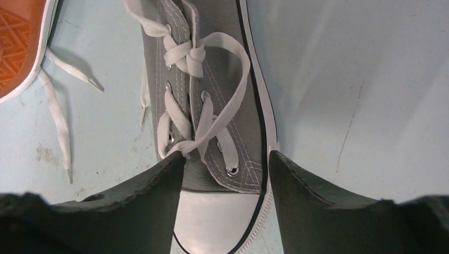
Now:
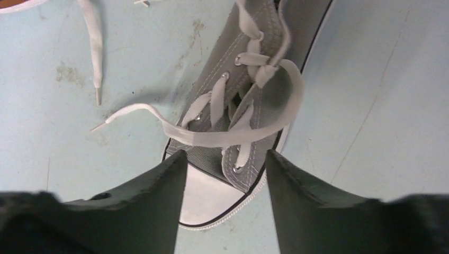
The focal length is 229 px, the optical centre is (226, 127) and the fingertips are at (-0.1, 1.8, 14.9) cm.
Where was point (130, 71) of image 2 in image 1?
[93, 152]
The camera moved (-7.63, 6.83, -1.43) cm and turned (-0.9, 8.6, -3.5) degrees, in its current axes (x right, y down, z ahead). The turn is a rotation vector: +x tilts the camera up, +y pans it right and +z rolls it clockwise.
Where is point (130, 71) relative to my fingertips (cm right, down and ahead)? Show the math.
Same point in image 1: (93, 152)
Lens distortion: small
Without the rotation = (93, 152) rotated by (0.9, -8.6, 3.5) degrees = (41, 141)
Disparity in x = 41 − 130 = -89 px
Pixels from centre = 41 − 226 = -185 px
Depth = (focal length × move right − pixels from centre × move ahead) / disparity = (229 × (-7.63) − (-185) × (-1.43)) / (-89) = (-1747.27 − 264.55) / (-89) = -2011.82 / (-89) = 22.6 cm
Right of the camera = (x − centre x) × depth / focal length = (130 − 226) × 22.6 / 229 = -9.5 cm
Down from the camera = (y − centre y) × depth / focal length = (71 − 127) × 22.6 / 229 = -5.5 cm
From the fingertips = (right, down, depth) − fingertips = (-9.5, -5.5, 22.6) − (-0.1, 1.8, 14.9) = (-9.4, -7.3, 7.7) cm
Between the fingers? no
